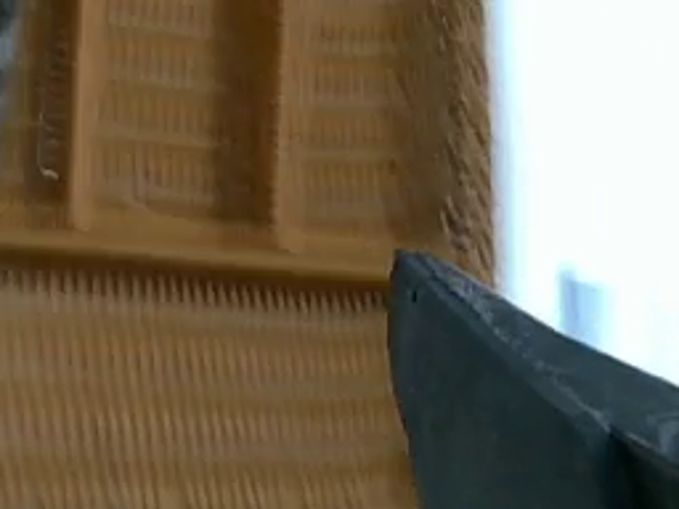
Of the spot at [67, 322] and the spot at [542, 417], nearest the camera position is the spot at [542, 417].
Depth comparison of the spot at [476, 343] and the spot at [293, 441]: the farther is the spot at [293, 441].
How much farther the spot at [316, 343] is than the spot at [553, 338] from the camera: 349 mm.
